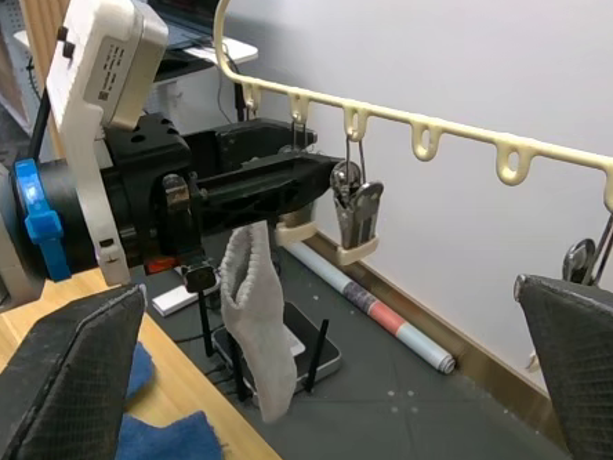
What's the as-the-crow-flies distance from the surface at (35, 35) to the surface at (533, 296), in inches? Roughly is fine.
roughly 18 in

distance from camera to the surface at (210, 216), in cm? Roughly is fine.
The depth is 23 cm.

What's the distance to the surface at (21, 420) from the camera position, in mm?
Maybe 60 mm.

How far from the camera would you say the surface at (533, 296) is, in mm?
It's about 104 mm away.

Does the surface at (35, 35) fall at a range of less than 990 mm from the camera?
yes

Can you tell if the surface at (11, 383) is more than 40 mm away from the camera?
yes

